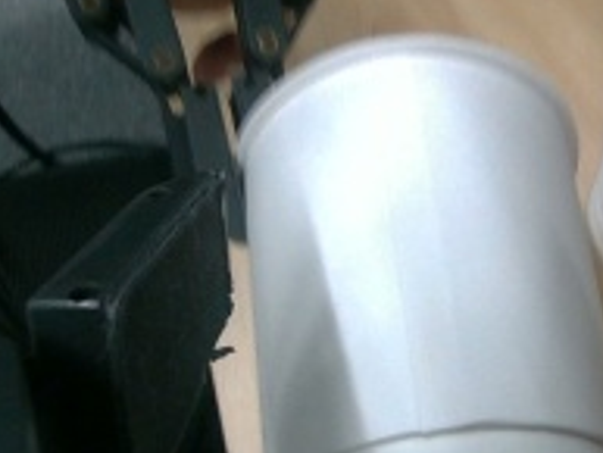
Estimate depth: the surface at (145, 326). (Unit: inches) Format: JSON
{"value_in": 2.9}
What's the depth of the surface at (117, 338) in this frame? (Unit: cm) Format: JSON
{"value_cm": 6.9}
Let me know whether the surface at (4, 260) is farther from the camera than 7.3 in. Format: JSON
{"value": true}
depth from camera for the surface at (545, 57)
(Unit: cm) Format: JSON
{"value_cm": 34.8}
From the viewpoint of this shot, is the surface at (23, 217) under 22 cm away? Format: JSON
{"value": false}
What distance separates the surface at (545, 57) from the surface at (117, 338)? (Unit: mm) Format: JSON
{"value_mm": 332}
